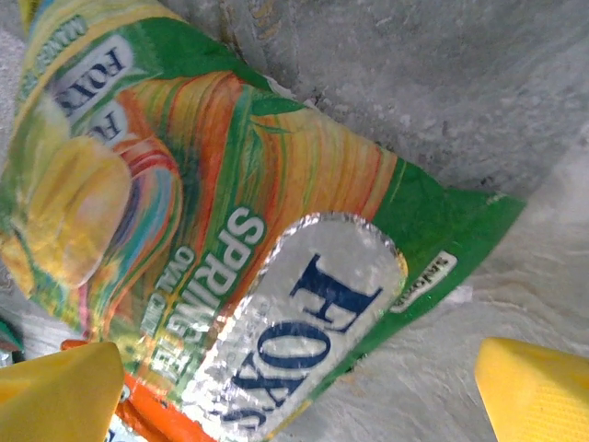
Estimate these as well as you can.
Operator: camera to the spot at x=36, y=41 distance pls
Measure in cm.
Robot: 10.0 cm
Operator: distance the spot at x=397, y=214 and the spot at x=359, y=259
Measure in cm.
Robot: 1.4 cm
Operator: How far from the camera would you say the spot at x=459, y=238 is in cm?
Robot: 8.7 cm
Operator: Could you check if the spot at x=444, y=231 is closer to the camera than 19 cm? True or false?
Robot: true
